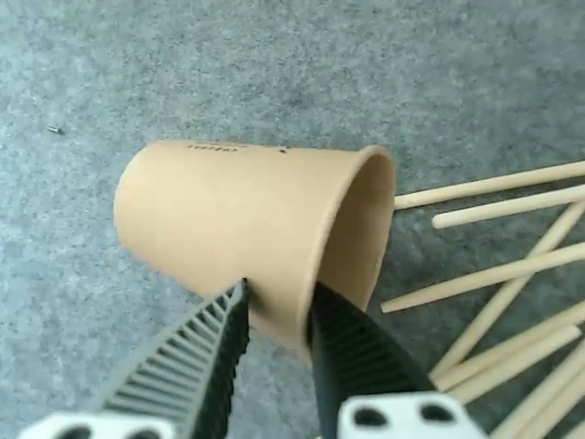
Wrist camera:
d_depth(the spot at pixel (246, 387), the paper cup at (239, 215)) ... 0.033 m
